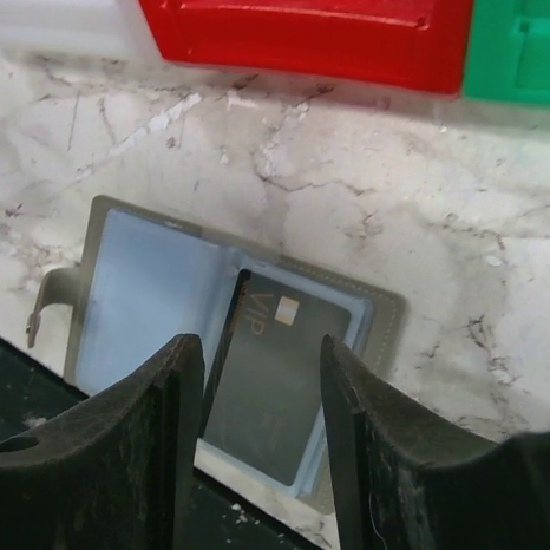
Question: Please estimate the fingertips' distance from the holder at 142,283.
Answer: roughly 106 millimeters

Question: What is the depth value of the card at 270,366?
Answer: roughly 225 millimeters

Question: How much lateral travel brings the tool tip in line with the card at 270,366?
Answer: right: 2 millimeters

